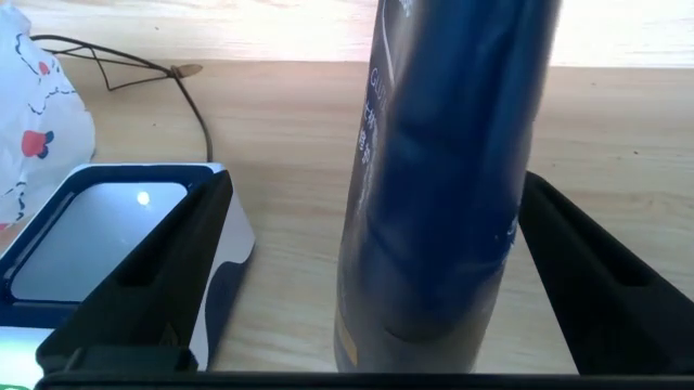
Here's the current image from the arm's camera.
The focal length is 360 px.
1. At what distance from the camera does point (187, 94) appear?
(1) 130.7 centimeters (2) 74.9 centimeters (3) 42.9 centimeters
3
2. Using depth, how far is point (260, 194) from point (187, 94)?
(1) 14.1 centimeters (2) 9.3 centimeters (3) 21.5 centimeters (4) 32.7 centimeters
3
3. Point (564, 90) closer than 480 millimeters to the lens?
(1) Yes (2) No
1
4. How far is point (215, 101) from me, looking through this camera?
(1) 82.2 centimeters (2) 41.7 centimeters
2
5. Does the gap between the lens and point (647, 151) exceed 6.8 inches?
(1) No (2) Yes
2
